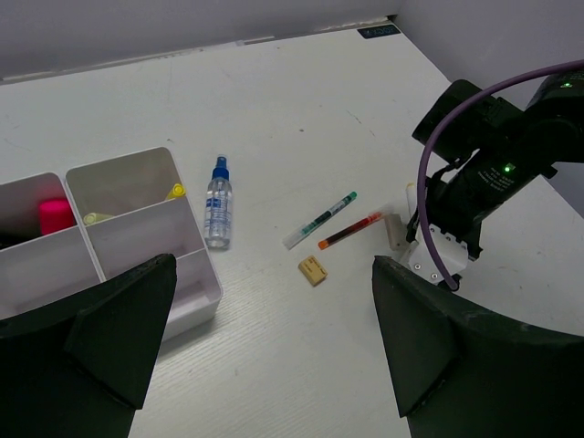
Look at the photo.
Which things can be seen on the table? There is a divided box with some items inside, a clear bottle with a blue top, two pens, a small tan block and part of a robot arm.
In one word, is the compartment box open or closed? Open
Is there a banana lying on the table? No, there is no banana on the table.
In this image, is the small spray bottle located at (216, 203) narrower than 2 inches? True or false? True.
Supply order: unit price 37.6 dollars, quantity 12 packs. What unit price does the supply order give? 37.6 dollars
